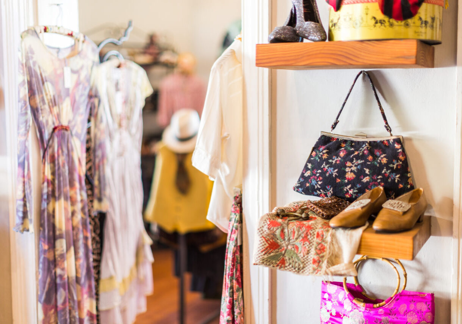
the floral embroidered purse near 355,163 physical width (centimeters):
27
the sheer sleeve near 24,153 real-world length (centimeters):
59
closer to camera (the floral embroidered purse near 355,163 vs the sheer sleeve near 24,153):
floral embroidered purse
